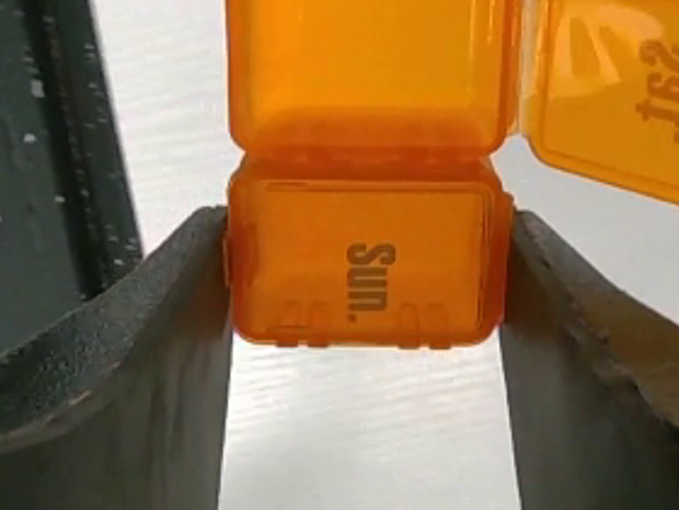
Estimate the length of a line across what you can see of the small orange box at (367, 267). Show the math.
True size ≈ 2.7 cm
Edges: (366, 343), (370, 165)
Apparent size = √((370 − 366)² + (343 − 165)²) = 178 px
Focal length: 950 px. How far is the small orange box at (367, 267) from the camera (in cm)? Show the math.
Depth = focal length × true size ÷ apparent size = 950 × 2.7 ÷ 178 = 14.4 cm
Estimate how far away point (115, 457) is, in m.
0.075
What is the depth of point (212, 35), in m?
0.395
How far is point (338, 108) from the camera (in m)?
0.137
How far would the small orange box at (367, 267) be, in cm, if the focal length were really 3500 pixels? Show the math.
Depth = focal length × true size ÷ apparent size = 3500 × 2.7 ÷ 178 = 53.1 cm
